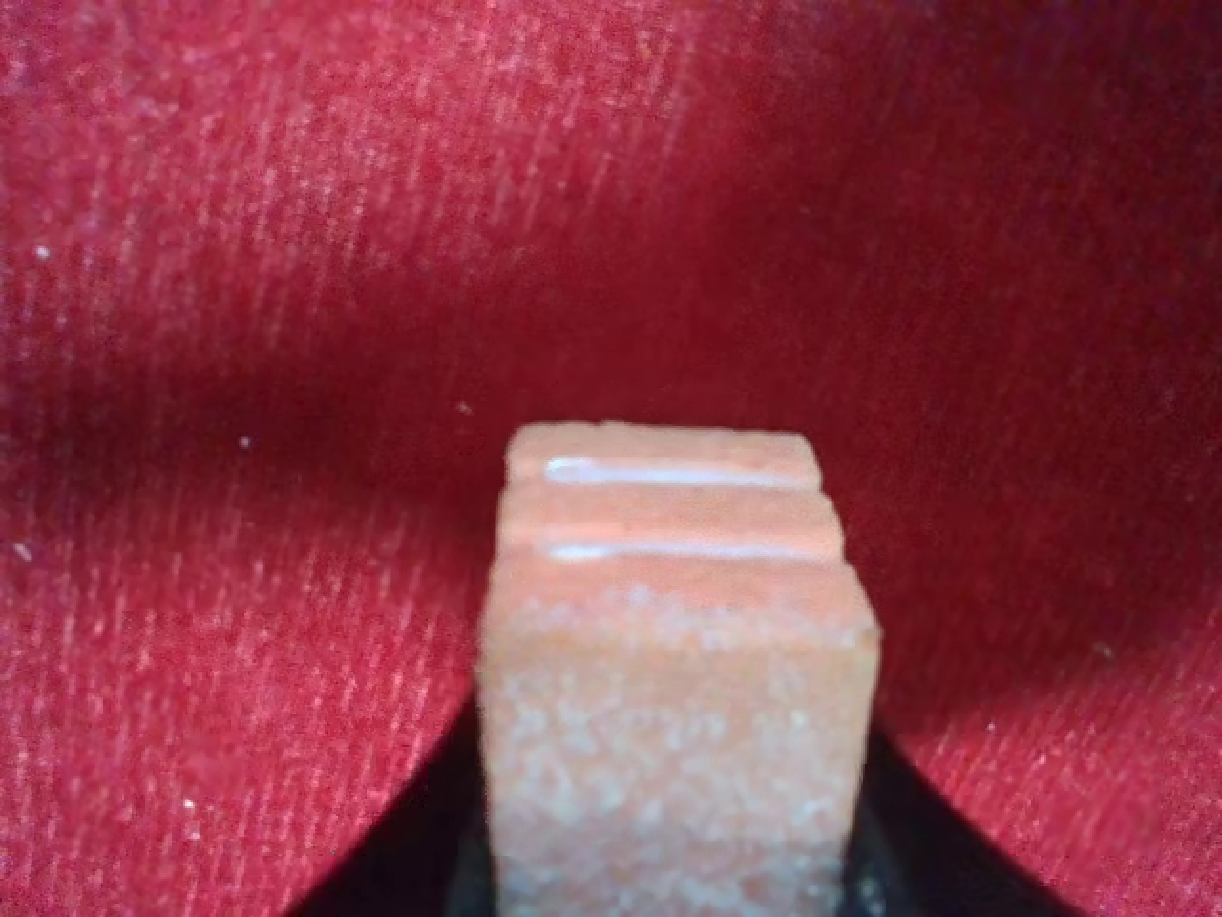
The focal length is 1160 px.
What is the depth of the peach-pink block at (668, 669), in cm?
7.8
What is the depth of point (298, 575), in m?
0.117
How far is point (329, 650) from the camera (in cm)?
12.1
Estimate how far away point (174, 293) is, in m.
0.104
